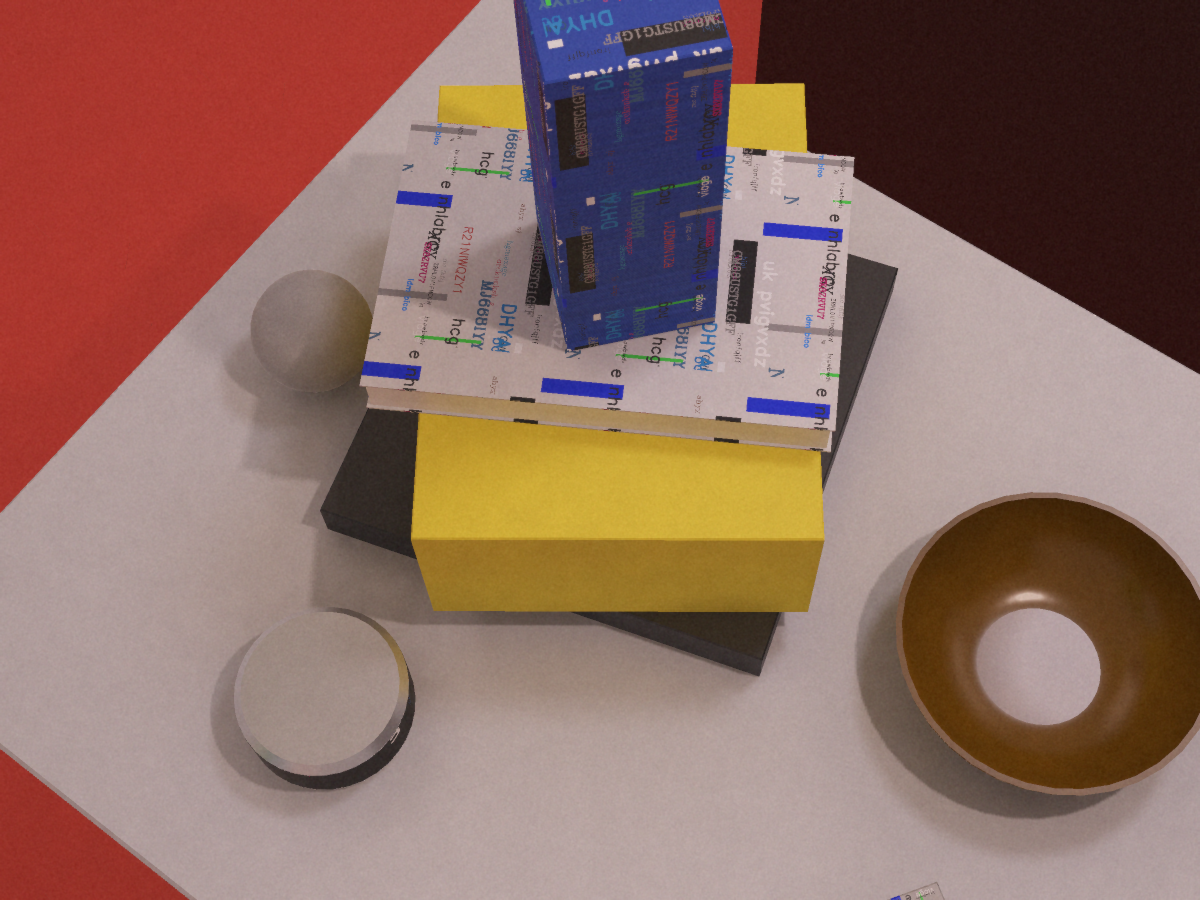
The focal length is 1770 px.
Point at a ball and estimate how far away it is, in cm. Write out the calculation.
Location: (311, 330)
Edge pixels: (297, 389), (321, 271)
Size in pixels = √((321 − 297)² + (389 − 271)²) = 120 px
Real size ≈ 6.3 cm
Distance = focal length × real size ÷ size in pixels = 1770 × 6.3 ÷ 120 = 92.9 cm
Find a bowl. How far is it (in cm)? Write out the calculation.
Location: (1053, 643)
Edge pixels: (1048, 493), (1048, 793)
Size in pixels = 793 − 493 = 300 px
Real size ≈ 14.8 cm
Distance = focal length × real size ÷ size in pixels = 1770 × 14.8 ÷ 300 = 87.3 cm
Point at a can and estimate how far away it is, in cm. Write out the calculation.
Location: (325, 698)
Edge pixels: (280, 620), (369, 776)
Size in pixels = √((369 − 280)² + (776 − 620)²) = 180 px
Real size ≈ 8.8 cm
Distance = focal length × real size ÷ size in pixels = 1770 × 8.8 ÷ 180 = 86.5 cm
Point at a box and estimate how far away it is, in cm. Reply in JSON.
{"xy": [627, 159], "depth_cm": 67.7}
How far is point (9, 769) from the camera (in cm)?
170.2
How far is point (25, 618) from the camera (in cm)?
90.9
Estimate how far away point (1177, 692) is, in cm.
85.1
